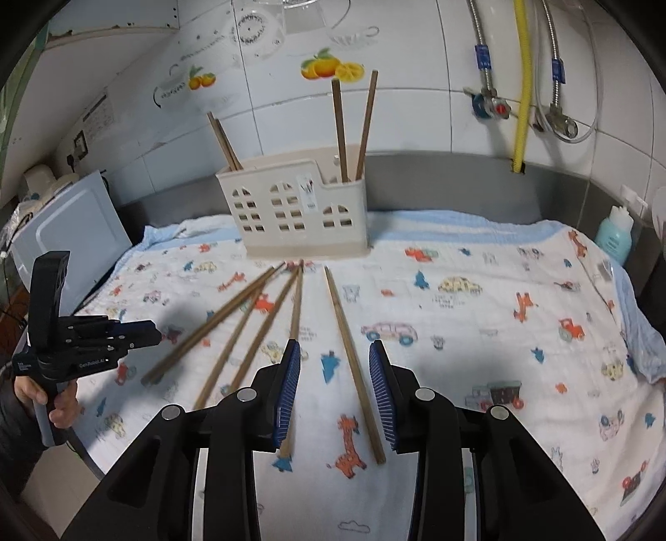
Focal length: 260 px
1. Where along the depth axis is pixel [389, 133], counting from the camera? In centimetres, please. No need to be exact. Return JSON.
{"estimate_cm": 36}
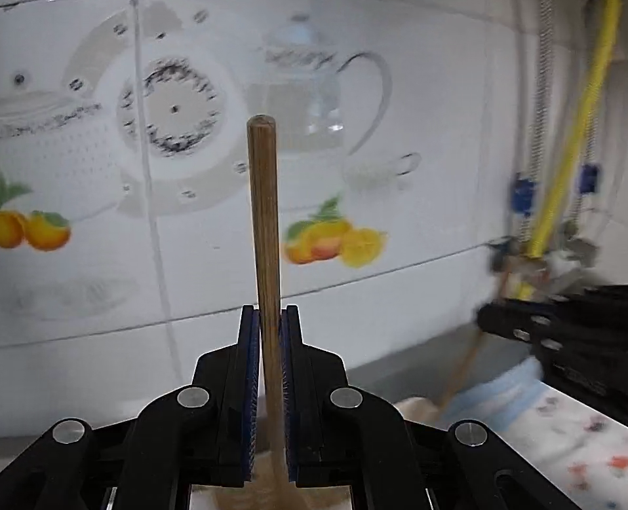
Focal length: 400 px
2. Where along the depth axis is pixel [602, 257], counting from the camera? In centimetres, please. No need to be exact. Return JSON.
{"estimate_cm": 57}
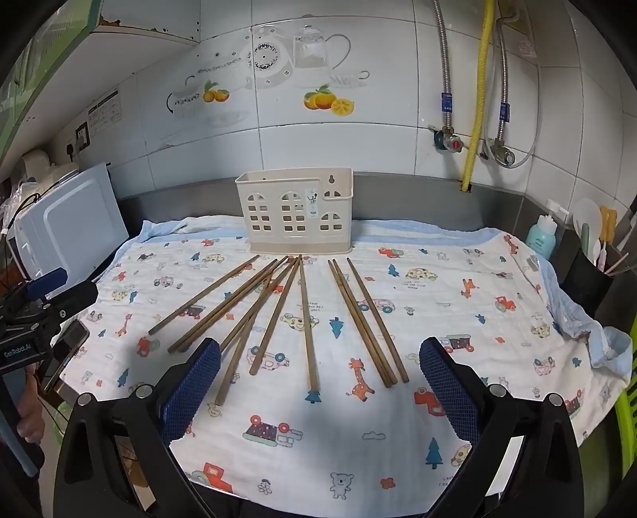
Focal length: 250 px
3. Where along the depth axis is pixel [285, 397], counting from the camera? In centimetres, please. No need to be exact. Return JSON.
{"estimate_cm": 23}
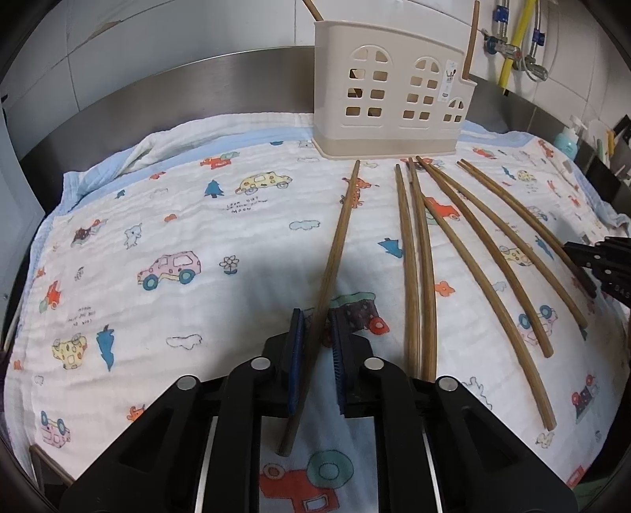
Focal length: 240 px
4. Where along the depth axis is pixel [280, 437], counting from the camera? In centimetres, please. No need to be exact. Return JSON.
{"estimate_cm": 9}
